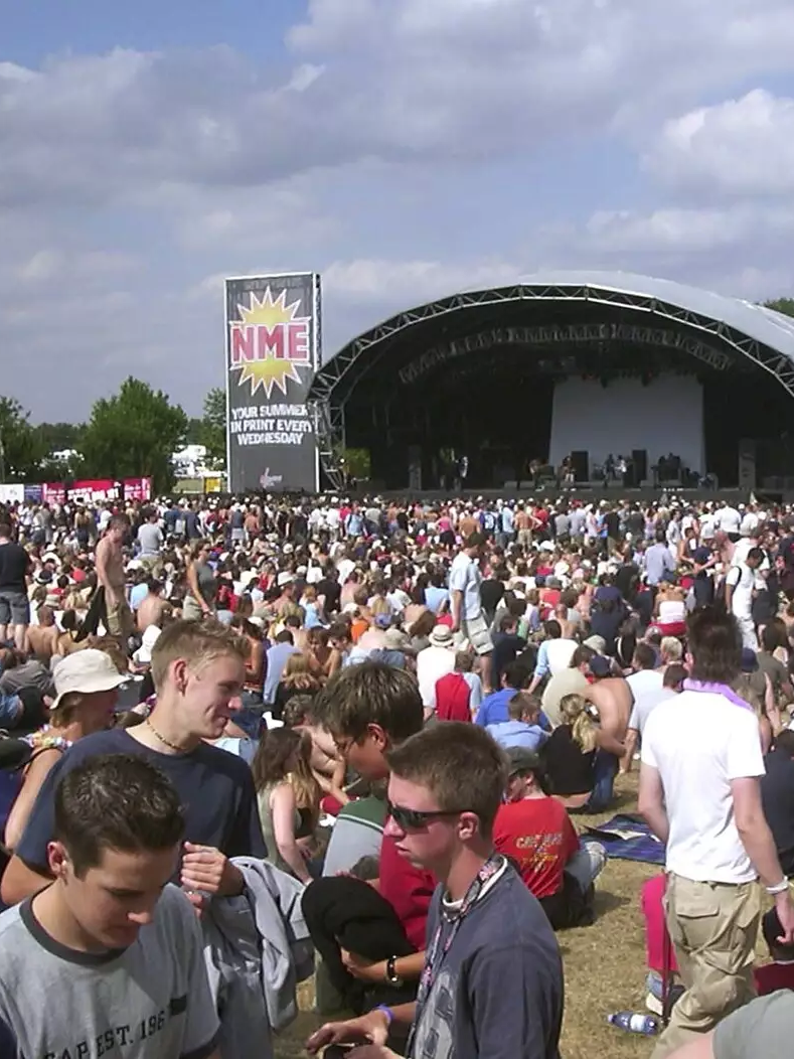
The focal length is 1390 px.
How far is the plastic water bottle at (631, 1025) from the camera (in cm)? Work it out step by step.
Opposite edges: (606, 1019), (663, 1026)
Physical span ≈ 21.8 cm
Span in pixels = √((663 − 606)² + (1026 − 1019)²) = 57 px
Distance from the camera = focal length × physical span ÷ span in pixels = 1390 × 21.8 ÷ 57 = 531.6 cm
